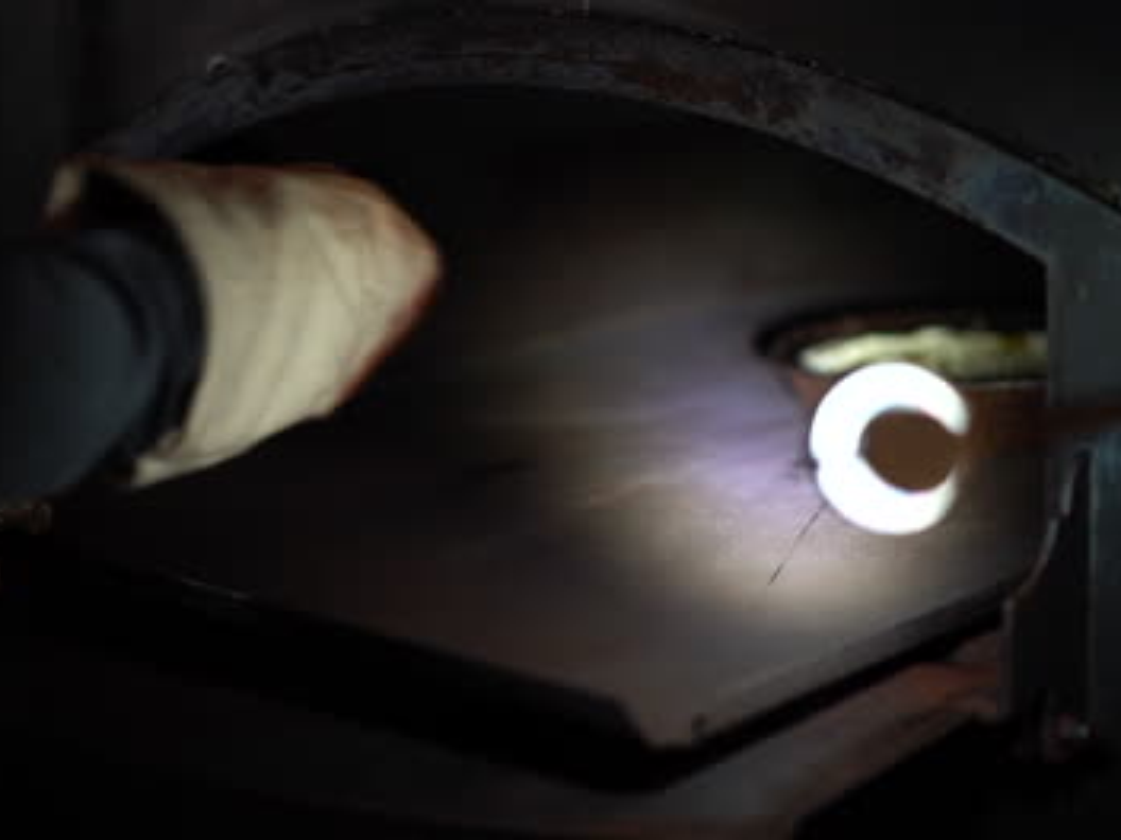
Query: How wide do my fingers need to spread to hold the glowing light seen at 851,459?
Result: 81mm
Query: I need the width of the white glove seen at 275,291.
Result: 130mm
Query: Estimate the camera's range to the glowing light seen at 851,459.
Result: 1218mm
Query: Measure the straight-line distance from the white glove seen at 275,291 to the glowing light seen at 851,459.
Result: 321mm
